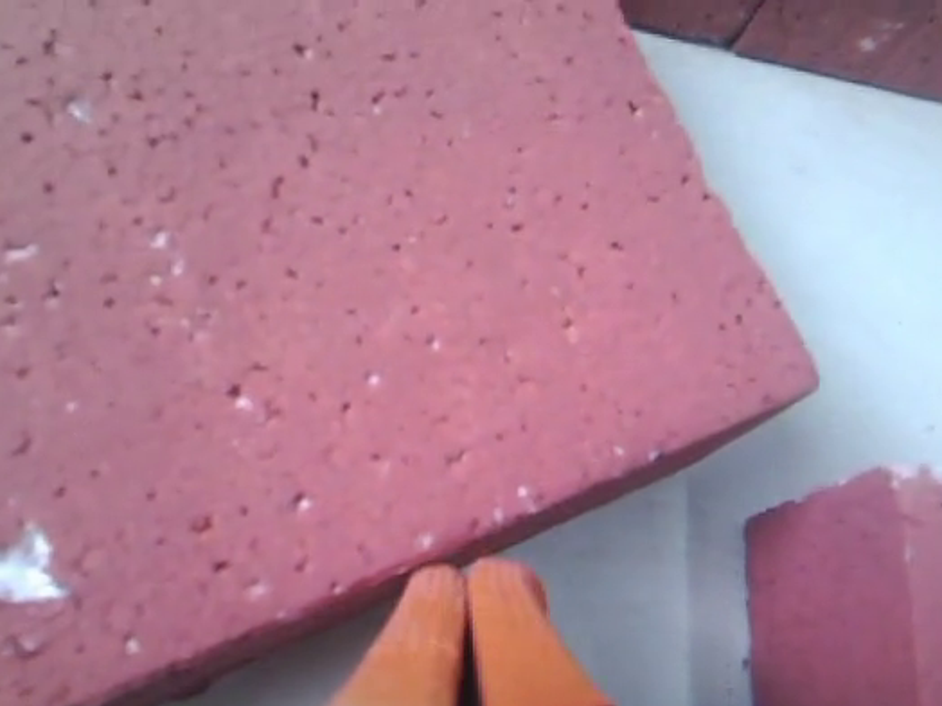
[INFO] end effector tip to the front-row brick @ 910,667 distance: 6.4 centimetres
